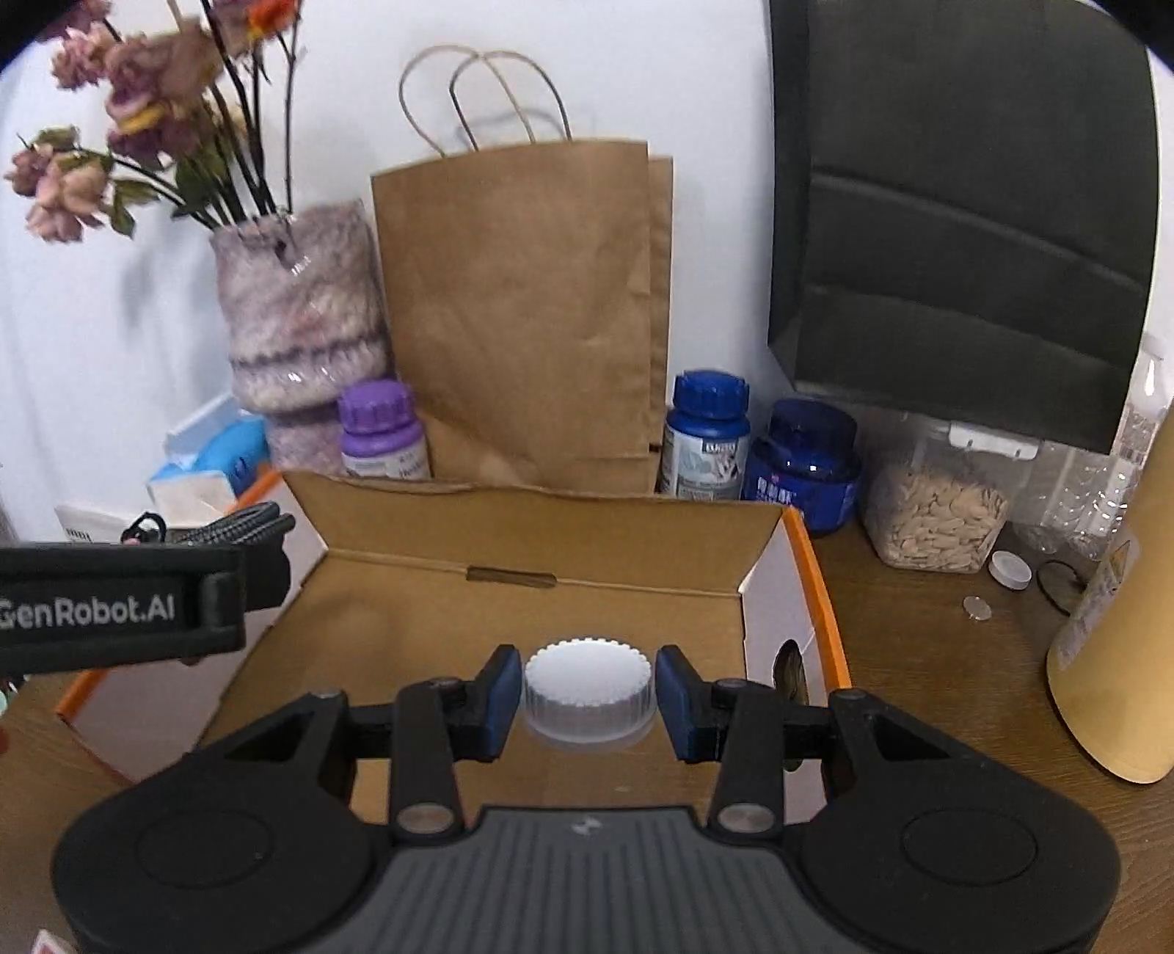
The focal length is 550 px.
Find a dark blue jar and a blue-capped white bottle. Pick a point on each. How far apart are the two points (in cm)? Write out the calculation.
Dark blue jar: pixel (805, 470), depth: about 36.1 cm
Blue-capped white bottle: pixel (706, 444), depth: about 37.1 cm
Offset in the image plane: about 7.2 cm
Depth offset = 37.1 - 36.1 = 1.0 cm
Straight-line distance = sqrt(offset in the image plane^2 + depth offset^2) = sqrt(7.2^2 + 1.0^2) = 7.3 cm
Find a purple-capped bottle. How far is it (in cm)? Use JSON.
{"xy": [382, 434], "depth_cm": 35.2}
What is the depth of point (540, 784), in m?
0.228
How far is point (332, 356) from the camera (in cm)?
34.7
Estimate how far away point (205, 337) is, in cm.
46.6
